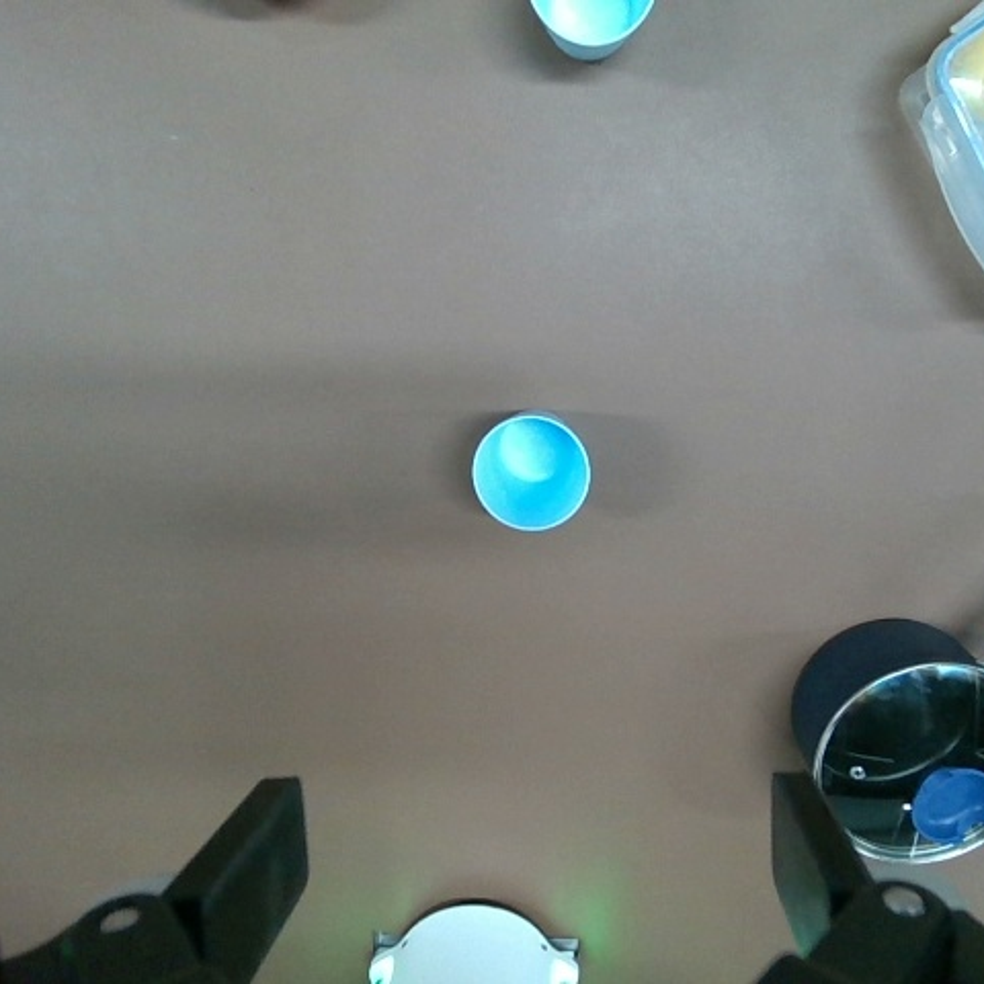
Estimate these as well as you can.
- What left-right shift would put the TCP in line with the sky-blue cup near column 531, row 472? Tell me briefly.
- Looks like 31 millimetres left.
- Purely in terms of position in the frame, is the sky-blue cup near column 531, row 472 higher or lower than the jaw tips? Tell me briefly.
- In the frame, the sky-blue cup near column 531, row 472 appears higher than the jaw tips.
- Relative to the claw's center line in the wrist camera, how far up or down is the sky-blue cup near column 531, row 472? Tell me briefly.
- 27 millimetres up in the tool frame.
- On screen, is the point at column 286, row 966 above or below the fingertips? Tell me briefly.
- In the shot, the point at column 286, row 966 is below the fingertips.
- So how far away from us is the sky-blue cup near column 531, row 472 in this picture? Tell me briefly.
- 591 millimetres from the camera.
